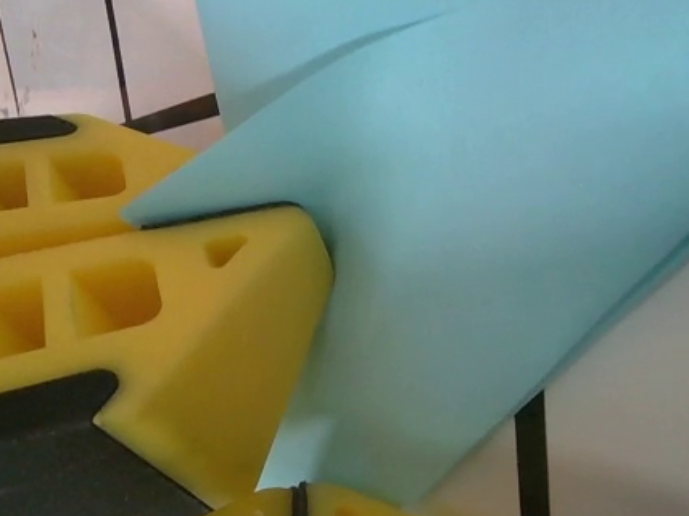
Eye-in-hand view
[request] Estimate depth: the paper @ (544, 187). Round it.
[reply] 6 cm
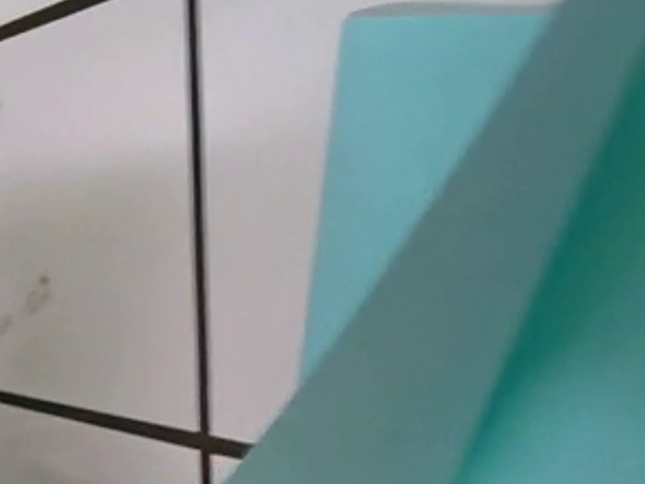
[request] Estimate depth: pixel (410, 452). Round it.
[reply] 13 cm
